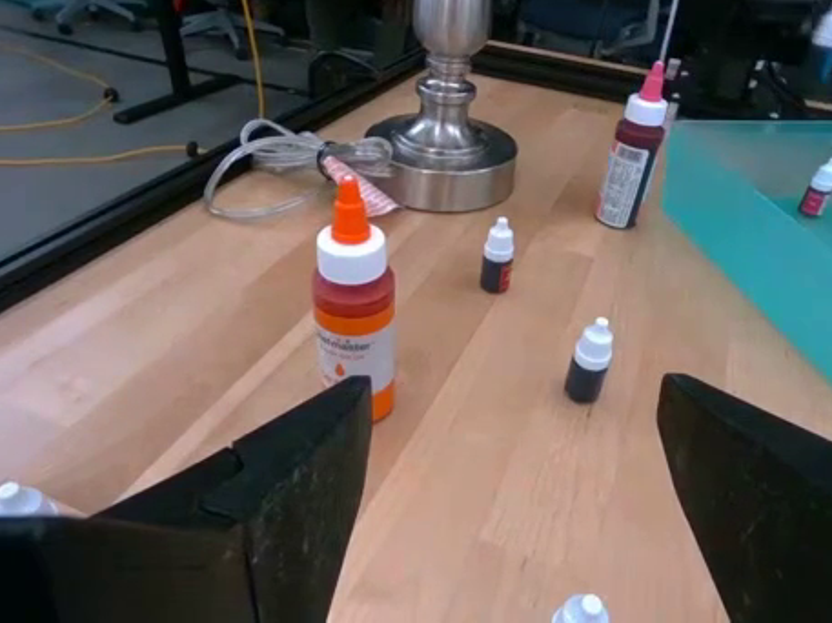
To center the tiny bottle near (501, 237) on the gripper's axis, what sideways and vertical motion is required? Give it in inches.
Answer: Right 0.4 in, down 1.2 in.
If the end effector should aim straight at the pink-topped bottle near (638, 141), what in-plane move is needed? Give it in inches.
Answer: Right 4.3 in, up 0.8 in.
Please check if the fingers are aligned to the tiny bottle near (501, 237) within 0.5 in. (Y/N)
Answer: N.
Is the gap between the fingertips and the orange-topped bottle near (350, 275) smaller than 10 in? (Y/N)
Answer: Y.
